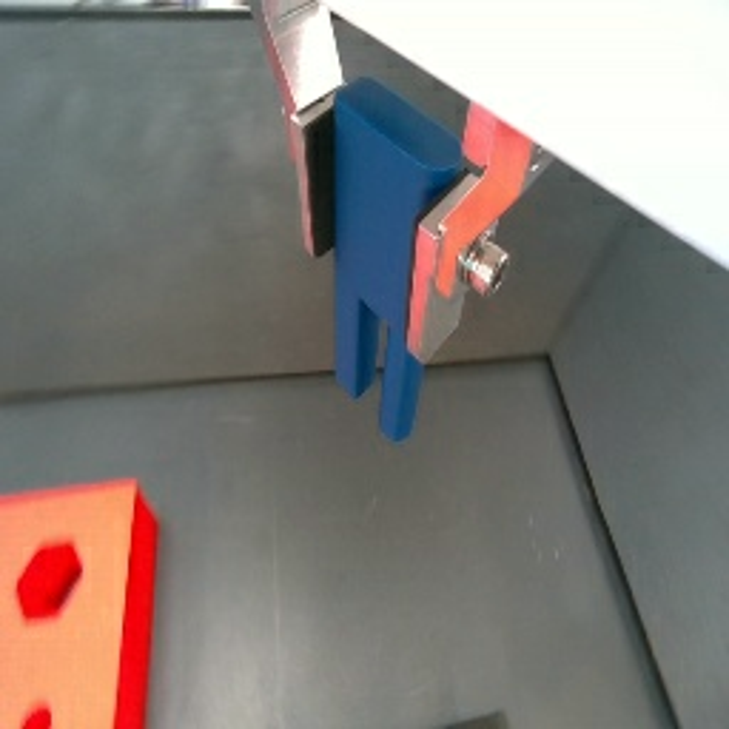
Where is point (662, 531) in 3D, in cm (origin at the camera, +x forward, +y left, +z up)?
(30.9, -21.5, -8.8)

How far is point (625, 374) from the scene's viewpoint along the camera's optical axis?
13.93 inches

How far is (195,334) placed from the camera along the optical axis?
36.3 cm

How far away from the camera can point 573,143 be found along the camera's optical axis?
0.227 feet

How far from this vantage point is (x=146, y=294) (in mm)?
353

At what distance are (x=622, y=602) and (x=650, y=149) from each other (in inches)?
13.14

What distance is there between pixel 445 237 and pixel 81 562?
0.909 ft

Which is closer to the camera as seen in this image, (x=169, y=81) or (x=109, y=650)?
(x=109, y=650)

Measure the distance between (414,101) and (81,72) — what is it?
24.8 cm

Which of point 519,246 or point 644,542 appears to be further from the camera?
point 519,246

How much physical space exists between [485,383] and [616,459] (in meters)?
0.111

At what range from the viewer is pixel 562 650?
0.301 m

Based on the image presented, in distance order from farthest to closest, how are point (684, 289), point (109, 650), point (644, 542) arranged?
point (684, 289) > point (644, 542) > point (109, 650)

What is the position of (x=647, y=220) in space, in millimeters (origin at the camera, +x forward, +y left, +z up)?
(375, -249, 92)

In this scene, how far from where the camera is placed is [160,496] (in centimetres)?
33.2

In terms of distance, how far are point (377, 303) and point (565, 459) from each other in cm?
28.5

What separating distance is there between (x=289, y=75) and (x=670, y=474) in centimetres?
33.4

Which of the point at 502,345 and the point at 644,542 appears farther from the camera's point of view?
the point at 502,345

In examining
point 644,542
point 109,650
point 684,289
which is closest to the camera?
point 109,650

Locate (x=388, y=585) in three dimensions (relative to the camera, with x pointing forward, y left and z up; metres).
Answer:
(0.314, -0.023, -0.117)

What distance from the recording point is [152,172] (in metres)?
0.337

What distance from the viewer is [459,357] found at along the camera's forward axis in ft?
1.290

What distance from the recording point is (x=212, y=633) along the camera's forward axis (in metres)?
0.293
